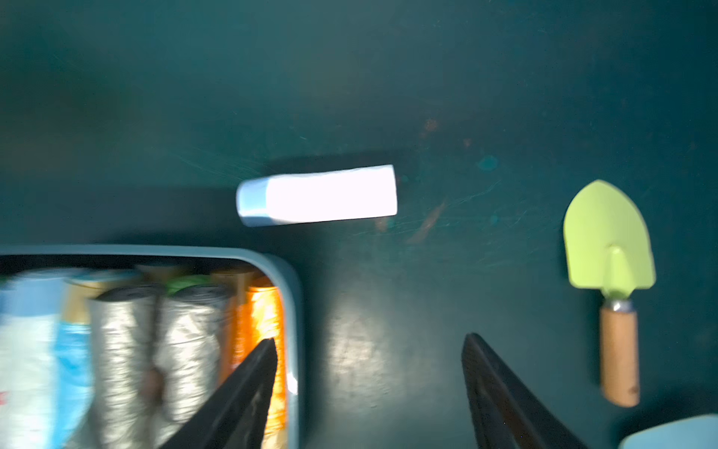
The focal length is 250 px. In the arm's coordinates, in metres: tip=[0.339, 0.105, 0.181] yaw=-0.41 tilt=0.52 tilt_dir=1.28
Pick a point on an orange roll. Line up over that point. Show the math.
Orange roll: pixel (263, 295)
Spot straight below the gripper: (374, 276)
Offset right in the picture ≈ -0.098 m
Offset up in the picture ≈ -0.009 m
Picture right, in the arm's axes = (cos(yaw), sin(yaw)) = (cos(-0.41), sin(-0.41)) = (0.917, -0.399)
Picture up, in the arm's axes = (-sin(yaw), cos(yaw)) = (0.399, 0.917)
Move = offset right * picture right + offset up * picture up = -0.098 * (0.917, -0.399) + (-0.009) * (0.399, 0.917) = (-0.093, 0.031) m
Target = tip + move = (0.339, 0.105) + (-0.093, 0.031) = (0.246, 0.136) m
Length of the move = sqrt((-0.093)^2 + 0.031^2) = 0.098 m
Lined up before moving (within 0.02 m)? 0.098 >= 0.02, so no
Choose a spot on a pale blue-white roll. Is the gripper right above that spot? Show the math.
Pale blue-white roll: pixel (357, 192)
Spot straight below the gripper: (374, 276)
Offset right in the picture ≈ -0.014 m
Offset up in the picture ≈ 0.078 m
Picture right, in the arm's axes = (cos(yaw), sin(yaw)) = (cos(-0.41), sin(-0.41)) = (0.917, -0.399)
Picture up, in the arm's axes = (-sin(yaw), cos(yaw)) = (0.399, 0.917)
Move = offset right * picture right + offset up * picture up = -0.014 * (0.917, -0.399) + 0.078 * (0.399, 0.917) = (0.018, 0.077) m
Target = tip + move = (0.339, 0.105) + (0.018, 0.077) = (0.357, 0.182) m
Length of the move = sqrt(0.018^2 + 0.077^2) = 0.079 m
Lined up (within 0.02 m)? 0.079 >= 0.02, so no
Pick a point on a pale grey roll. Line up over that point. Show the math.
Pale grey roll: pixel (193, 312)
Spot straight below the gripper: (374, 276)
Offset right in the picture ≈ -0.138 m
Offset up in the picture ≈ -0.014 m
Picture right, in the arm's axes = (cos(yaw), sin(yaw)) = (cos(-0.41), sin(-0.41)) = (0.917, -0.399)
Picture up, in the arm's axes = (-sin(yaw), cos(yaw)) = (0.399, 0.917)
Move = offset right * picture right + offset up * picture up = -0.138 * (0.917, -0.399) + (-0.014) * (0.399, 0.917) = (-0.132, 0.042) m
Target = tip + move = (0.339, 0.105) + (-0.132, 0.042) = (0.207, 0.147) m
Length of the move = sqrt((-0.132)^2 + 0.042^2) = 0.139 m
Lined up before moving (within 0.02 m)? 0.139 >= 0.02, so no
